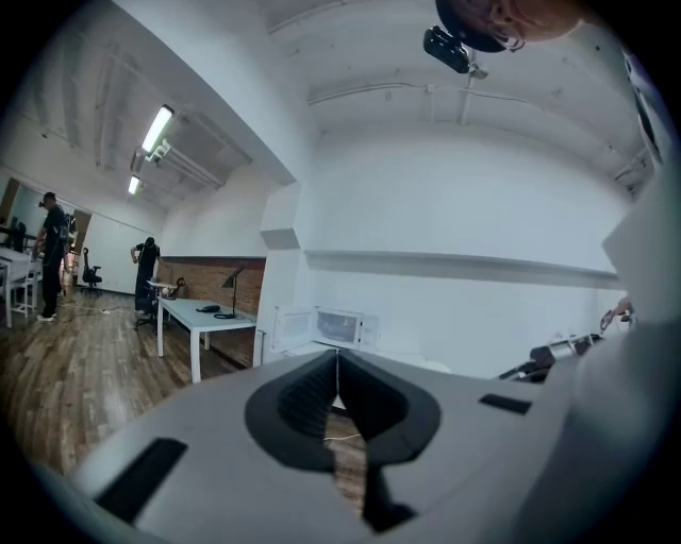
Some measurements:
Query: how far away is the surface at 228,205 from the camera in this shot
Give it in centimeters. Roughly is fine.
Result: 204 centimeters
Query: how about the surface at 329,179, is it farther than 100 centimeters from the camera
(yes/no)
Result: yes
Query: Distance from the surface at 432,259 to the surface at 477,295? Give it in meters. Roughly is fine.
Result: 0.47 meters
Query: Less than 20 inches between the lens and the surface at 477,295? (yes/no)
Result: no
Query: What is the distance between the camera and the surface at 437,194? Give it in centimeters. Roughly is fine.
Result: 113 centimeters
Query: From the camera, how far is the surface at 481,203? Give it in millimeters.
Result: 998 millimeters
